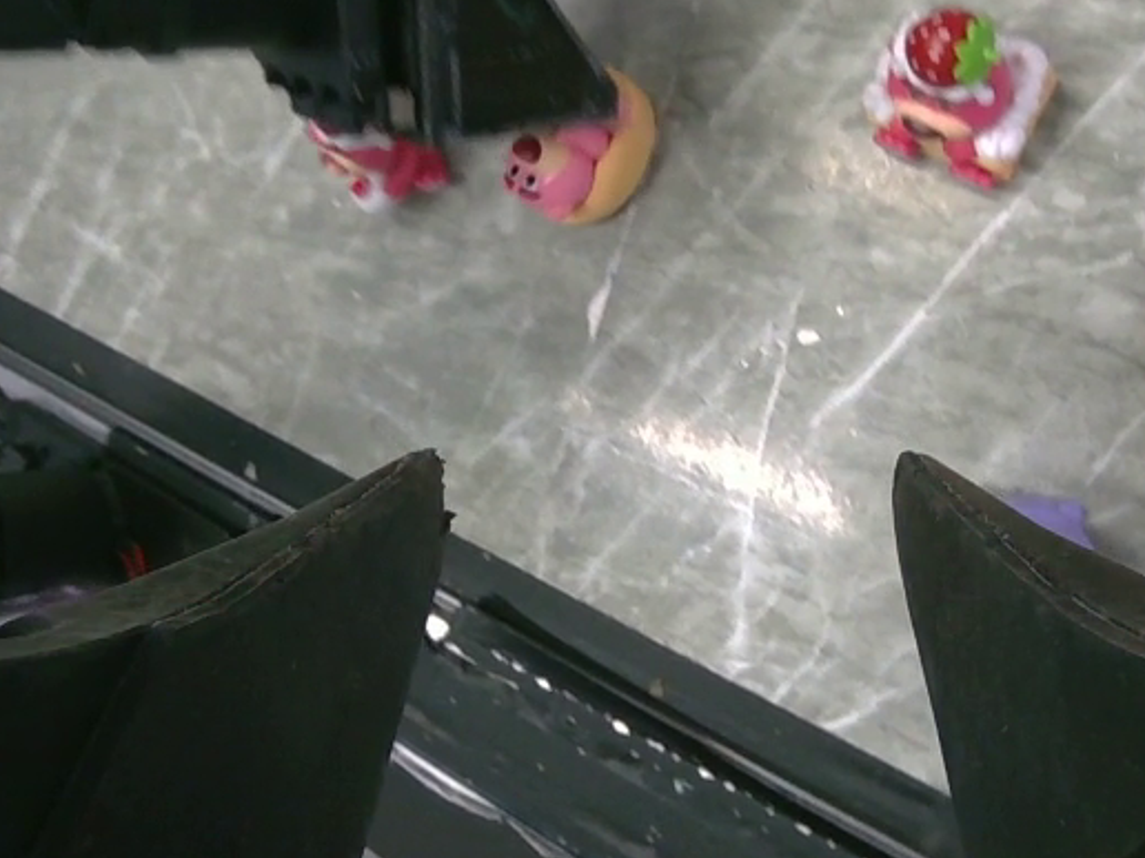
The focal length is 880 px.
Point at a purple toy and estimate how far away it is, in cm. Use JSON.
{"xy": [1061, 504], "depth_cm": 28.3}
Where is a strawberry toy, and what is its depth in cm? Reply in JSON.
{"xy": [957, 74], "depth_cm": 23.2}
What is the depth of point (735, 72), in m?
0.328
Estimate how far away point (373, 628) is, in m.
0.118
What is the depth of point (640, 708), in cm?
35.1
